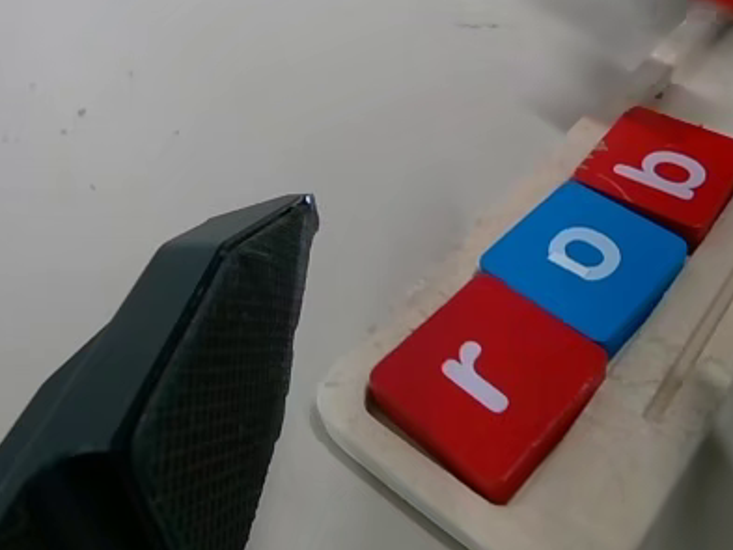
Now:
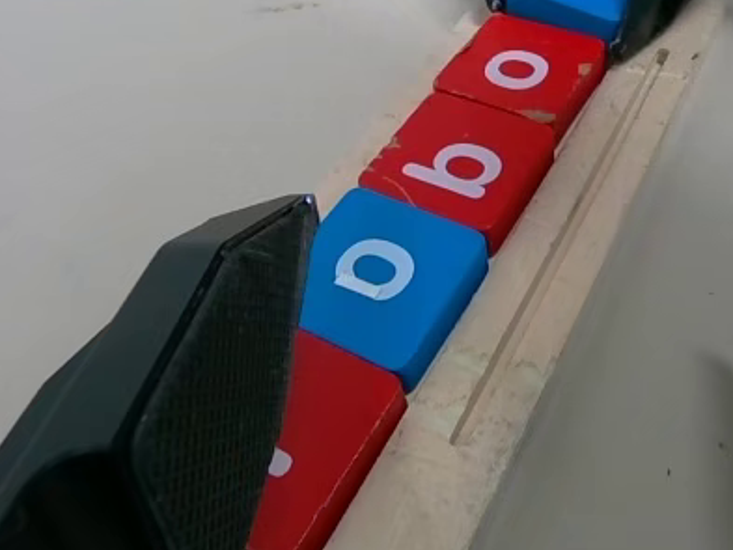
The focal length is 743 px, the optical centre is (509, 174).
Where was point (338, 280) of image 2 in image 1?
[551, 257]
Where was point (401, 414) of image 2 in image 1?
[599, 384]
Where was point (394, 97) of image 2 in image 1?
[584, 113]
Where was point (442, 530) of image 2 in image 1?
[637, 492]
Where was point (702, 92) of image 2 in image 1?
out of view
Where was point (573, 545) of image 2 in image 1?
out of view
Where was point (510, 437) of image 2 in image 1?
[699, 422]
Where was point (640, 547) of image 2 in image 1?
out of view
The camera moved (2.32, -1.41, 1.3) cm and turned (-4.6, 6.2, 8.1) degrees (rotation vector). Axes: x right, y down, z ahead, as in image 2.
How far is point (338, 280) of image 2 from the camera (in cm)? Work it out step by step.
Match in image 1: (551, 257)
Lens distortion: small
Without the rotation = (551, 257) rotated by (4.6, -6.2, -8.1) degrees = (478, 196)
Disparity in x = 478 - 338 = 140 px
Pixels from centre = 478 - 509 = -31 px
Depth = (focal length · move right - pixels from centre · move ahead) / disparity = (743 · 2.32 - (-31) · 1.3) / 140 = (1723.76 - (-40.3)) / 140 = 1764.06 / 140 = 12.6 cm
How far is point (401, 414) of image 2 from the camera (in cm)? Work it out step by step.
Match in image 1: (599, 384)
Lens distortion: small
Without the rotation = (599, 384) rotated by (4.6, -6.2, -8.1) degrees = (541, 311)
Disparity in x = 541 - 401 = 140 px
Pixels from centre = 541 - 509 = 32 px
Depth = (focal length · move right - pixels from centre · move ahead) / disparity = (743 · 2.32 - 32 · 1.3) / 140 = (1723.76 - 41.6) / 140 = 1682.16 / 140 = 12.0 cm
